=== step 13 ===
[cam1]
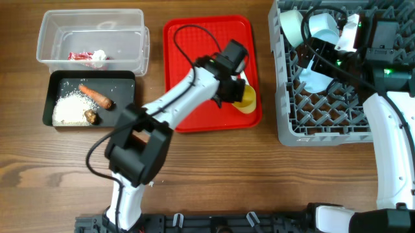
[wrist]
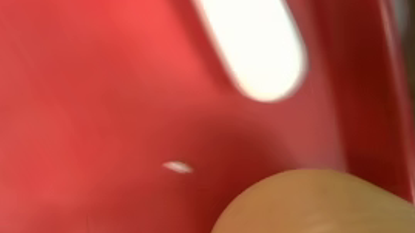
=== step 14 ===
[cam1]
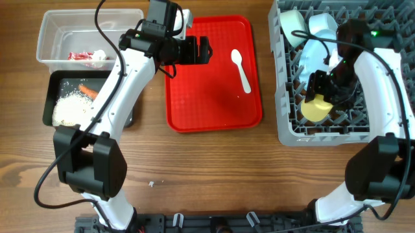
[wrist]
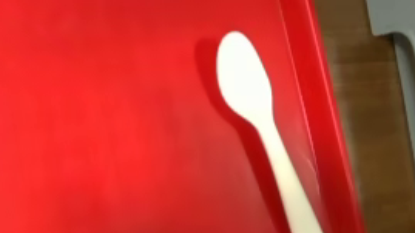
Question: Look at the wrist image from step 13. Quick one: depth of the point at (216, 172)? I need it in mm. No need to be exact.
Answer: Roughly 144 mm.

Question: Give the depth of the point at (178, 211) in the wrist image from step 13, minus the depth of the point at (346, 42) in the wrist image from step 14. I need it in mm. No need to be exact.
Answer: -213 mm.

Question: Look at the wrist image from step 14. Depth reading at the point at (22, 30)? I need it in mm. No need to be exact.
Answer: Roughly 258 mm.

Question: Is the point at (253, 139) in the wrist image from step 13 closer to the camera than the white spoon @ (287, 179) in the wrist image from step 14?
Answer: Yes.

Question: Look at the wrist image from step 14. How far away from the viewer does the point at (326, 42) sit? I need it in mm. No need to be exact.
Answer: Roughly 347 mm.

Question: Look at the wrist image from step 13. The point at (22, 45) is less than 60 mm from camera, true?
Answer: No.

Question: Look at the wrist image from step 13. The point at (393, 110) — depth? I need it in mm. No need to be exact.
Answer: Roughly 146 mm.

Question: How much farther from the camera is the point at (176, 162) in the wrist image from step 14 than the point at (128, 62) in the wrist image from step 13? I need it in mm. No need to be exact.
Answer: 151 mm.

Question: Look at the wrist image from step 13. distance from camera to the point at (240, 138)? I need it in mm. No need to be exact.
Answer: Roughly 145 mm.

